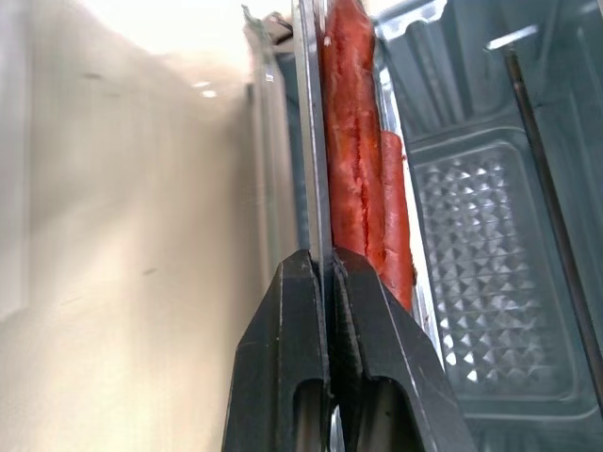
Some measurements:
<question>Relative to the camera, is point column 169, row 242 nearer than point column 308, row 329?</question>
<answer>nope</answer>
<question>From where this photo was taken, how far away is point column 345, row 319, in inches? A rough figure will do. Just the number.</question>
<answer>3</answer>
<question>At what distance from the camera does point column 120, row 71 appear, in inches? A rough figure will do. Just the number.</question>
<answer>7</answer>
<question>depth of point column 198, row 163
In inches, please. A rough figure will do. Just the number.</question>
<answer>8</answer>
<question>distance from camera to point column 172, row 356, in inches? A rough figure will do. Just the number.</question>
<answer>6</answer>
